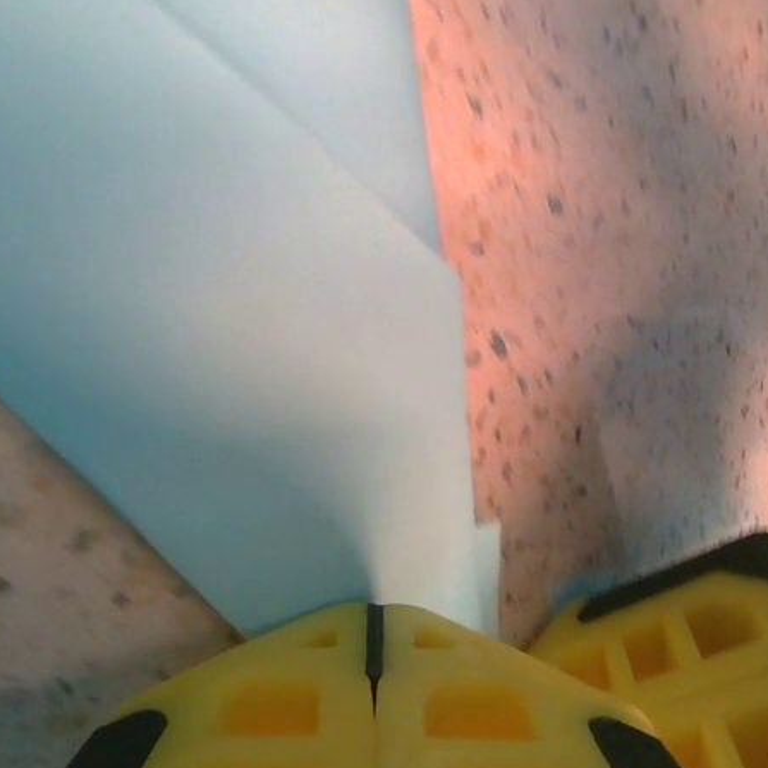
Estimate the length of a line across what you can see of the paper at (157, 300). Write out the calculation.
True span ≈ 4.6 cm
Edges: (34, 429), (313, 140)
Apparent span = √((313 - 34)² + (429 - 140)²) = 402 px
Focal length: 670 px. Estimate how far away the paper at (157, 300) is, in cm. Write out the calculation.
Depth = focal length × true span / apparent span = 670 × 4.6 / 402 = 7.7 cm
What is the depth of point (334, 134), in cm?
8.4
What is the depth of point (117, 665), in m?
0.076
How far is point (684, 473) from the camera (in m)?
0.153
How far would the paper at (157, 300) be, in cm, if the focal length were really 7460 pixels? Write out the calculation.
Depth = focal length × true span / apparent span = 7460 × 4.6 / 402 = 85.4 cm
